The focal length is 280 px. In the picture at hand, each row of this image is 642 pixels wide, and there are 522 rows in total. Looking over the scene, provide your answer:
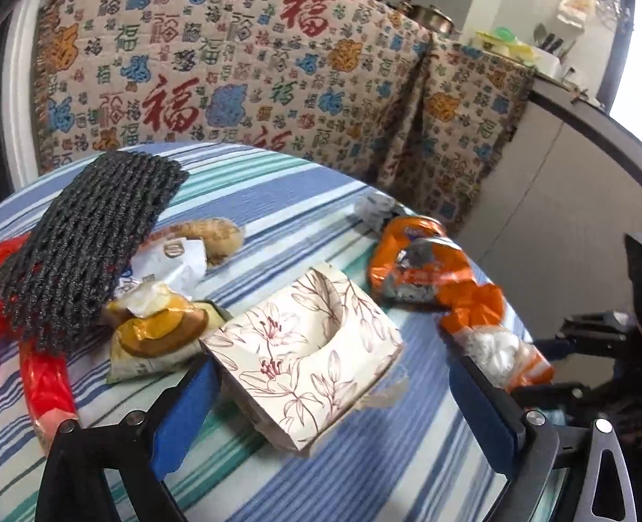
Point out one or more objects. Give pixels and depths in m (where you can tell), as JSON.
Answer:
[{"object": "patterned cloth", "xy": [246, 77], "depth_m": 0.468}, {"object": "floral tissue box", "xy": [310, 346]}, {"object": "black foam net", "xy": [87, 246]}, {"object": "bun", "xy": [210, 237], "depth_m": 0.163}, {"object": "red plastic bag", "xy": [42, 378]}]

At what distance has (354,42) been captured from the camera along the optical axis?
20.05 inches

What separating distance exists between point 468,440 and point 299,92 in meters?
0.667

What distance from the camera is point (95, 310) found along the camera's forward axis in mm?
93

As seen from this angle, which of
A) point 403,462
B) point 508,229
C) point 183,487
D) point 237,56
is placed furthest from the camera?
point 508,229

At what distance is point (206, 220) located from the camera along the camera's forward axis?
0.544ft

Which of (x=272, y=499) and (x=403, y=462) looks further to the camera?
(x=403, y=462)

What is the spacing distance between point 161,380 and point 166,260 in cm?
6.4

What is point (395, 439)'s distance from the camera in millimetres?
128

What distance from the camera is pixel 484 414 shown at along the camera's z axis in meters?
0.072

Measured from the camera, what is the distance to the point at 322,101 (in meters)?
0.604

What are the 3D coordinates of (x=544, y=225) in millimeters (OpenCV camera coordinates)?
(568, -102, 548)

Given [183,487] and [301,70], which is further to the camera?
[301,70]

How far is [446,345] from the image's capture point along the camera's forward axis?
7.32 inches

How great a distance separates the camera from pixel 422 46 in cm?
59.0

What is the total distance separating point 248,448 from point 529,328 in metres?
0.821

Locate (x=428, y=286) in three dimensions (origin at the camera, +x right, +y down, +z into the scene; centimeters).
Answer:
(7.5, 1.8, 18.8)

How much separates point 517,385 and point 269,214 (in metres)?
0.244
